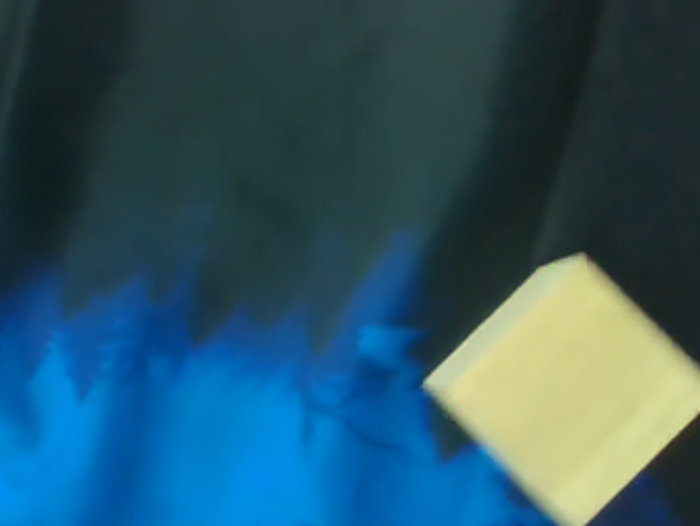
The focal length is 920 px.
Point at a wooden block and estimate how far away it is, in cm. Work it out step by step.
Pixel: (569, 387)
Edges: (498, 459), (643, 314)
Size in the image = sqrt((643 - 498)^2 + (459 - 314)^2) = 205 px
True size: about 6.5 cm
Depth = focal length * true size / size in the image = 920 * 6.5 / 205 = 29.2 cm
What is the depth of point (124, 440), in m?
0.36
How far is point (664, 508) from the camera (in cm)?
34.6
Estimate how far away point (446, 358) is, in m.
0.35
